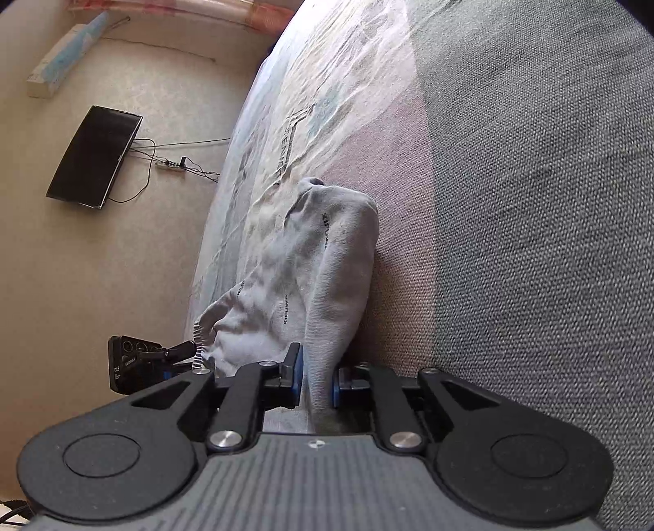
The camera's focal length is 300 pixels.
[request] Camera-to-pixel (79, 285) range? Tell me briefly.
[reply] Roughly 1388 mm from the viewpoint.
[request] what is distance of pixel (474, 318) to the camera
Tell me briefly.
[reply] The depth is 90 mm.
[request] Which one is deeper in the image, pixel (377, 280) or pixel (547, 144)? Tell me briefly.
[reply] Pixel (377, 280) is further.
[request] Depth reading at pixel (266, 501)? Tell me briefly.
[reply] Around 40 mm.
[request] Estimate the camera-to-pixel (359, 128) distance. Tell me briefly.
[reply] Estimated at 198 mm.
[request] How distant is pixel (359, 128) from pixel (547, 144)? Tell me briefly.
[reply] 151 mm or so.
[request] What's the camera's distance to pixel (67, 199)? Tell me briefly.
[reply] 1318 mm from the camera.
